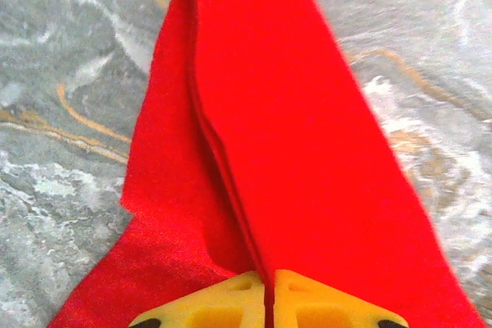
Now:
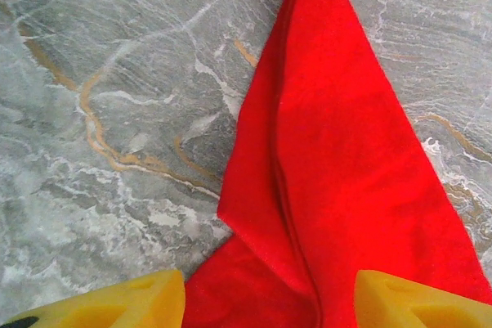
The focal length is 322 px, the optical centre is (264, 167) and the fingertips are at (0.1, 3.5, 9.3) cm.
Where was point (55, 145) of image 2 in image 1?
out of view
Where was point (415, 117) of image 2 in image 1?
[359, 52]
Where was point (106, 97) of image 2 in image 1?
out of view
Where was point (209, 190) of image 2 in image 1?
[109, 150]
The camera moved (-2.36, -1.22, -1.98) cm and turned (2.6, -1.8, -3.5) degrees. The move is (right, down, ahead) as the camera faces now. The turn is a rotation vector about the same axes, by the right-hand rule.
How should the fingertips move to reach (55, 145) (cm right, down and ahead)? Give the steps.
In image 1: out of view, so can't triangulate
Depth ≈ 10.8 cm
Right of the camera = (x − centre x) × depth ÷ focal length = (55 − 264) × 10.8 ÷ 322 = -7.0 cm
Down from the camera = (y − centre y) × depth ÷ focal length = (145 − 167) × 10.8 ÷ 322 = -0.7 cm
Offset = (right, down, depth) − fingertips = (-7.0, -0.7, 10.8) − (0.1, 3.5, 9.3) = (-7.1, -4.2, 1.5) cm
Would the fingertips close on that exact spot? no
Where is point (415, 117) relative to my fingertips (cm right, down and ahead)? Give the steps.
In image 1: (359, 52)
Lens distortion: small
Without the rotation = (359, 52) rotated by (-2.6, 1.8, 3.5) degrees = (375, 73)
Shift in y = 73 − 117 = -44 px
Pixels from centre = 73 − 167 = -94 px
Depth = (focal length × move down − pixels from centre × move ahead) ÷ shift = (322 × (-1.22) − (-94) × (-1.98)) ÷ (-44) = (-392.84 − 186.12) ÷ (-44) = -578.96 ÷ (-44) = 13.2 cm
Right of the camera = (x − centre x) × depth ÷ focal length = (415 − 264) × 13.2 ÷ 322 = 6.2 cm
Down from the camera = (y − centre y) × depth ÷ focal length = (117 − 167) × 13.2 ÷ 322 = -2.0 cm
Offset = (right, down, depth) − fingertips = (6.2, -2.0, 13.2) − (0.1, 3.5, 9.3) = (6.1, -5.5, 3.9) cm
Would the fingertips close on that exact spot? no
